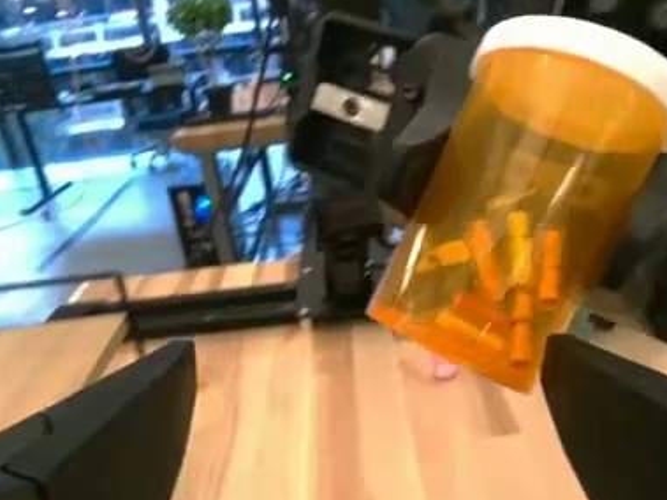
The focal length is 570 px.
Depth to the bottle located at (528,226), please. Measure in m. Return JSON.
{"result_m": 0.108}
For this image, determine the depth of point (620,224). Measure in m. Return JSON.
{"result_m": 0.113}
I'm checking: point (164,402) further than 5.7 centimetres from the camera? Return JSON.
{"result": true}
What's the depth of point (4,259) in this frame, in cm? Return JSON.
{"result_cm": 330.9}
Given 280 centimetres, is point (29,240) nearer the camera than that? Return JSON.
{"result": false}
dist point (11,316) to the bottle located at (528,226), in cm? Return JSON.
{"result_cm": 295.5}
